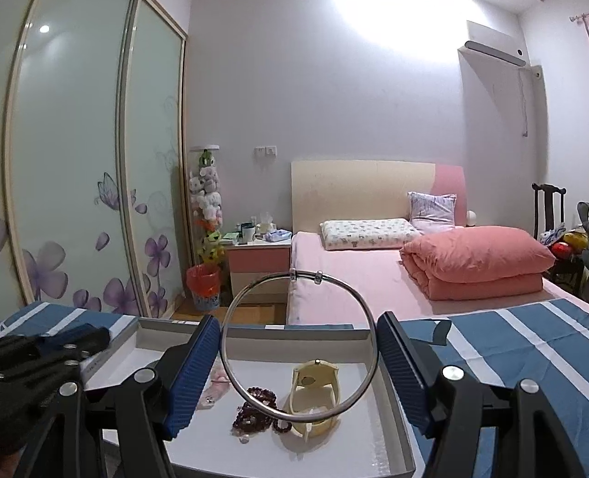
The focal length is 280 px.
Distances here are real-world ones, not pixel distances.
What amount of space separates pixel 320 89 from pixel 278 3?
3.160ft

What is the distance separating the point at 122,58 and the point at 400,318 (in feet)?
6.365

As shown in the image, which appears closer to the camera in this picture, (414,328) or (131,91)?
(414,328)

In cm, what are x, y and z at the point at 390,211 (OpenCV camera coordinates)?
(75.1, -21.7, 213.7)

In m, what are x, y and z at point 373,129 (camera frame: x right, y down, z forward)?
(0.628, -0.877, 2.088)

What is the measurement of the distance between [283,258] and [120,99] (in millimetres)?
1473

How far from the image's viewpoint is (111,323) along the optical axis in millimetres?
393

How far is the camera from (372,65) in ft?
6.454

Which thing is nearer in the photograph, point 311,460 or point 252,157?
point 311,460

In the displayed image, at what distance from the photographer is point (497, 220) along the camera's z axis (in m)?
2.193

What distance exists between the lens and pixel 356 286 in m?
1.274

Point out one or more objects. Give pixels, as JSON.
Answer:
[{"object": "thin silver hoop bangle", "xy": [300, 278]}]

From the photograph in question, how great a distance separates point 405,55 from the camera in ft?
6.332

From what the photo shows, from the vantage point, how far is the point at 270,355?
329 mm

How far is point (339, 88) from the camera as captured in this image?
2.025 m

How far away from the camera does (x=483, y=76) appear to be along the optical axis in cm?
191.5

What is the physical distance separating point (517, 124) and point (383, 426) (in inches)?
120.94

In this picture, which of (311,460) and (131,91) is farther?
(131,91)
